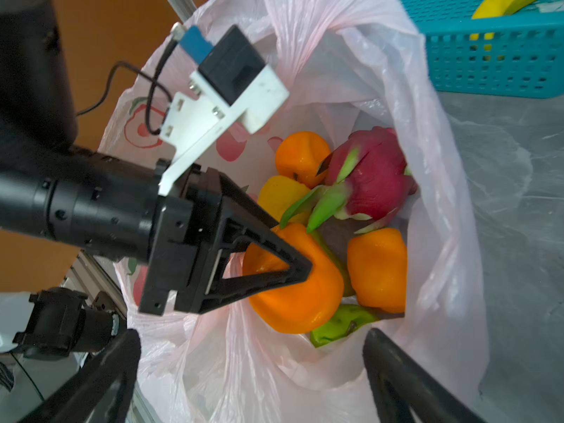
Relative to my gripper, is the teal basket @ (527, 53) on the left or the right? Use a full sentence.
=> To bring the tool in line with the teal basket @ (527, 53), nudge it right.
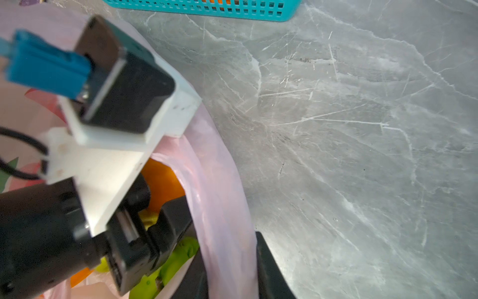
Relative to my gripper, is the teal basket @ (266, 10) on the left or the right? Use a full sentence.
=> To bring the tool in line with the teal basket @ (266, 10), nudge it right.
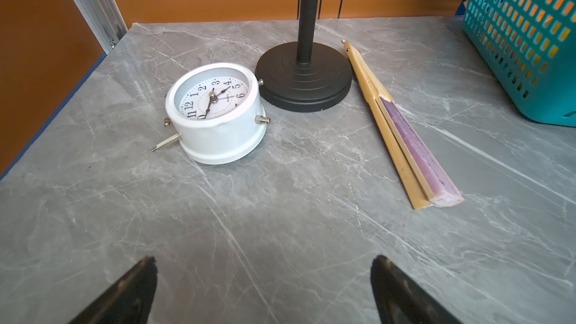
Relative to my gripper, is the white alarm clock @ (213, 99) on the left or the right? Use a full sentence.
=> To bring the tool in line with the white alarm clock @ (213, 99), nudge it left.
